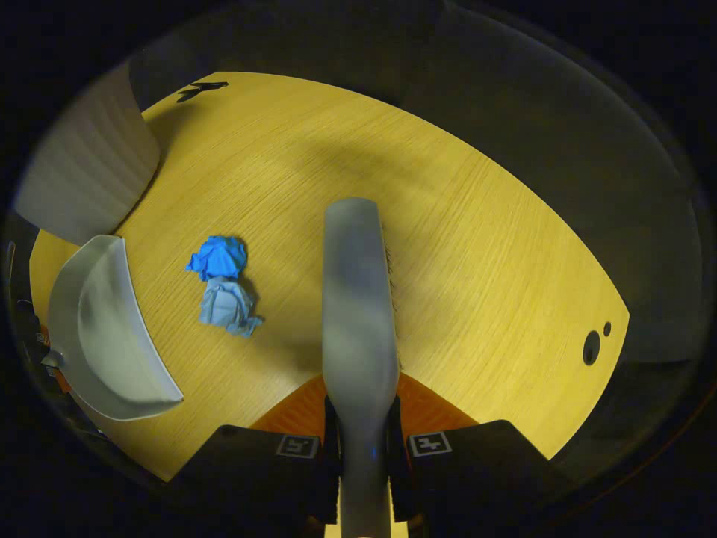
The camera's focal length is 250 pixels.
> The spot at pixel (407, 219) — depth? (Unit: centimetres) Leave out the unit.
18.6
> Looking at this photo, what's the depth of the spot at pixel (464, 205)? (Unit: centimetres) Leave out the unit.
19.6
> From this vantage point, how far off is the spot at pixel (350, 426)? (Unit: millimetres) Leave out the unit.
90
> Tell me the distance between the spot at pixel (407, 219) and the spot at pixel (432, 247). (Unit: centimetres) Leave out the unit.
3.3
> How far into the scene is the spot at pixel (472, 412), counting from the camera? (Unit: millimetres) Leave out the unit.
150
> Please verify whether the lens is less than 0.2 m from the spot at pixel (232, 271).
Yes.
